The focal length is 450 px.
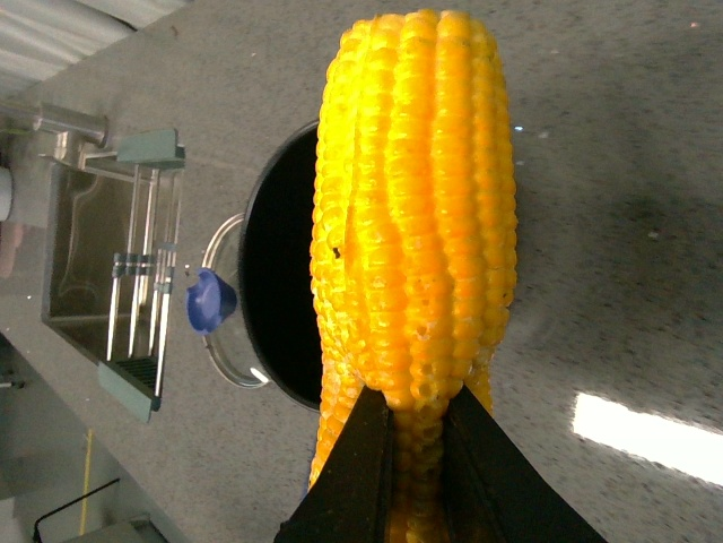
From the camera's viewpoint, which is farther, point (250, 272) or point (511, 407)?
point (250, 272)

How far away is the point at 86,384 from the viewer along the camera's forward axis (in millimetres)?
769

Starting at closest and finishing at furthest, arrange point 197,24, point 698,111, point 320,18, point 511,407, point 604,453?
1. point 698,111
2. point 604,453
3. point 511,407
4. point 320,18
5. point 197,24

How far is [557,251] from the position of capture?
24.5cm

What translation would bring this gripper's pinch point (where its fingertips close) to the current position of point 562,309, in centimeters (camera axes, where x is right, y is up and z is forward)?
(10.1, 0.5, 14.4)

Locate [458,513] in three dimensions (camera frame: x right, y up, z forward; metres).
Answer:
(0.017, -0.041, 0.077)

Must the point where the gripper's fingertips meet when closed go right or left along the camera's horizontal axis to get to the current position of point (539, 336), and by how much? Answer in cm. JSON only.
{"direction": "right", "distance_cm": 9.2}

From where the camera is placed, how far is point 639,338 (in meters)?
0.219

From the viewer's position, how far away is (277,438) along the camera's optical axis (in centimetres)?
40.7

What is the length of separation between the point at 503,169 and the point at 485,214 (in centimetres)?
1.2

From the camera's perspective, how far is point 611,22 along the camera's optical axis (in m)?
0.229

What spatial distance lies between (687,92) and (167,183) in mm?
561

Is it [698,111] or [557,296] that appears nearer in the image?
[698,111]

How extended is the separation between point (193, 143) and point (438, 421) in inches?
20.70

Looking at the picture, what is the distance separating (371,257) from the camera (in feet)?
0.276

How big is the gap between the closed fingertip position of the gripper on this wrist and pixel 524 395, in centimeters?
18.4

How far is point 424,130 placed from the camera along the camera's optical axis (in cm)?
8.6

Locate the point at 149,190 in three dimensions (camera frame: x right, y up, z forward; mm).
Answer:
(-297, 121, 626)

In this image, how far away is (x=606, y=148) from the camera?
230 millimetres

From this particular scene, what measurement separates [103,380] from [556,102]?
28.66 inches

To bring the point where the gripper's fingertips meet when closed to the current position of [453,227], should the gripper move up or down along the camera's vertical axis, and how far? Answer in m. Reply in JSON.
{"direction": "up", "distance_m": 0.032}

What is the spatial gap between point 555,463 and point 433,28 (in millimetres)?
235

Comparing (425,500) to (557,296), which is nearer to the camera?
(425,500)

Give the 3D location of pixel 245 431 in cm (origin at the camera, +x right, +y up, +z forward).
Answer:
(-11.4, -15.2, 44.0)

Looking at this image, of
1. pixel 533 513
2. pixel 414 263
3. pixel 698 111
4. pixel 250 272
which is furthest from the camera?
pixel 250 272

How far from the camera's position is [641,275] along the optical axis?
0.717 ft
